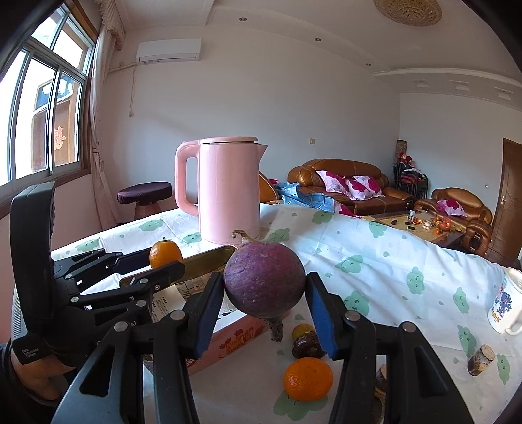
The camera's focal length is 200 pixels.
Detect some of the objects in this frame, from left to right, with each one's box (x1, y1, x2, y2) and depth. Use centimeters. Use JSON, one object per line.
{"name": "purple round stool", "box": [117, 182, 172, 220], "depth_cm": 166.9}
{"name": "pink electric kettle", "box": [175, 137, 267, 245], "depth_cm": 37.7}
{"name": "cardboard box", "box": [187, 310, 269, 375], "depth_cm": 18.9}
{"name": "brown leather armchair", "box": [259, 172, 282, 204], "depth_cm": 133.9}
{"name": "orange tangerine", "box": [284, 357, 333, 401], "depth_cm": 13.2}
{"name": "brown leather sofa", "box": [288, 159, 414, 215], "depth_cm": 261.4}
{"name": "dark brown mushroom", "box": [292, 331, 326, 359], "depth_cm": 17.2}
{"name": "pink floral pillow", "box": [317, 171, 350, 197], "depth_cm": 232.6}
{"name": "pink floral pillow", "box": [334, 201, 361, 218], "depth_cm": 158.7}
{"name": "pink floral pillow", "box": [346, 179, 373, 201], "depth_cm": 243.4}
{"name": "pink floral pillow", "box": [353, 176, 385, 197], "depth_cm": 268.7}

